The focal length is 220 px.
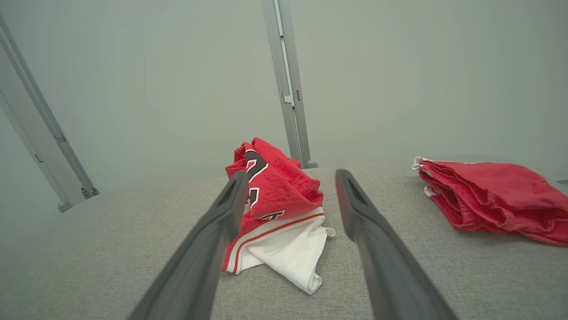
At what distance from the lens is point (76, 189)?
836 mm

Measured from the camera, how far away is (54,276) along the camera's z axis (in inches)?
12.11

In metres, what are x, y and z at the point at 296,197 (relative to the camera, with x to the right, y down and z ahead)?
(0.015, 0.043, 0.245)

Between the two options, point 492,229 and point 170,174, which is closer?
point 492,229

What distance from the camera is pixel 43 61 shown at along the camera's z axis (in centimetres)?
72.5

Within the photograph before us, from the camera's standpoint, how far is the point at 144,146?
78.2 centimetres

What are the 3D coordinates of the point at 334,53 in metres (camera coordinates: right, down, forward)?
(0.137, -0.280, 0.574)

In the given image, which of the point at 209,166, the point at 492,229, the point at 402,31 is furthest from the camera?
the point at 209,166

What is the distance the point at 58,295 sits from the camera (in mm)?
274

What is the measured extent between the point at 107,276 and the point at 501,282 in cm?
46.0

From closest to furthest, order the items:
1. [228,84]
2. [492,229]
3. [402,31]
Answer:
[492,229], [402,31], [228,84]

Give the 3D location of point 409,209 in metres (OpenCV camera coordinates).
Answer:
(0.180, 0.070, 0.307)

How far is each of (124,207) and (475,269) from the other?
1.930 ft

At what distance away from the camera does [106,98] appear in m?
0.74

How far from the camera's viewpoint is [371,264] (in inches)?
2.67

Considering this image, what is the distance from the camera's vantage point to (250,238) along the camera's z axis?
27.5 cm

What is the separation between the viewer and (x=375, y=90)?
585 mm

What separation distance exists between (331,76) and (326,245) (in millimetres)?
469

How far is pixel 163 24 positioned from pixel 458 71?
817 millimetres

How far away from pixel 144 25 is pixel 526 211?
0.91 meters

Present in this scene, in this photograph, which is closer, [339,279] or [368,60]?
[339,279]

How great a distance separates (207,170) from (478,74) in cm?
83.2

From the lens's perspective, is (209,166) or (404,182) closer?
(404,182)
